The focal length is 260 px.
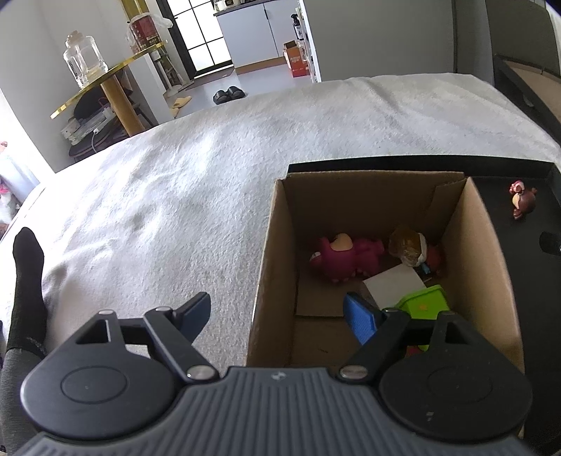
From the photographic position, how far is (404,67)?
121.4 centimetres

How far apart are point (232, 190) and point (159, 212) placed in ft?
0.42

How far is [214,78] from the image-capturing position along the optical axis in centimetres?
250.3

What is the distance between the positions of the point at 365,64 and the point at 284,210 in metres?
1.52

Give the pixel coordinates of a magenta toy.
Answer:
[345,257]

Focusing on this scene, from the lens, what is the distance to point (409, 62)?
3.868ft

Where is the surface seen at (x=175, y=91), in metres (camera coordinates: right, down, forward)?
(-1.188, -1.655, 2.551)

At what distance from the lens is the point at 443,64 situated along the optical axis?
1.13 m

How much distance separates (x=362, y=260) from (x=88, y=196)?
0.65 meters

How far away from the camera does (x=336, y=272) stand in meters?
0.21

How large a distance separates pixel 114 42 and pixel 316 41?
1.26 metres

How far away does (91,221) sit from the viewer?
1.484 feet

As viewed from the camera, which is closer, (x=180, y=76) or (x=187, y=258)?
(x=187, y=258)

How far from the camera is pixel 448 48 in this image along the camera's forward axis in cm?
103.6

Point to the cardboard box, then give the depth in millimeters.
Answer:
[270,253], 155 millimeters

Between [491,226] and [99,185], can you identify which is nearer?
[491,226]

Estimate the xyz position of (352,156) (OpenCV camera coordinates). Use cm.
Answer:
(11.0, -11.2, 35.9)

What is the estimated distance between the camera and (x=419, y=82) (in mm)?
472

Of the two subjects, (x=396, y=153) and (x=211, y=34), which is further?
(x=211, y=34)
